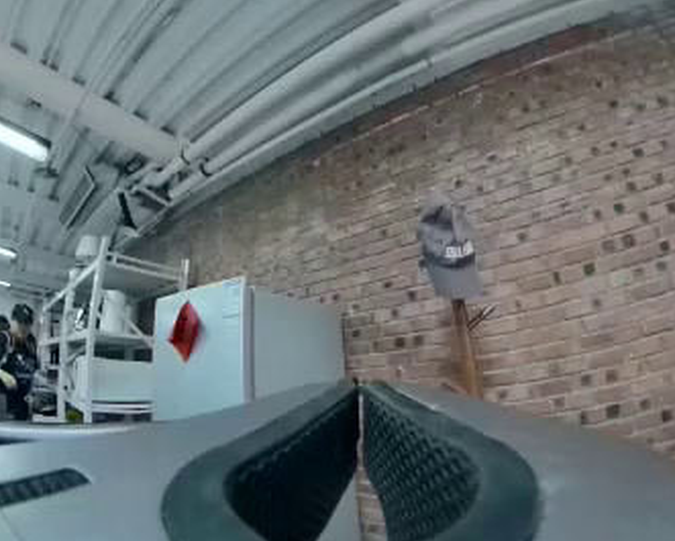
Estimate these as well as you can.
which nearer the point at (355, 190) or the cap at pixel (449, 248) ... cap at pixel (449, 248)
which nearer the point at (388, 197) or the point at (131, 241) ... point at (388, 197)
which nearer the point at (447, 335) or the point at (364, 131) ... point at (447, 335)
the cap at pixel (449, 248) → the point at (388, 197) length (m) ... 0.74
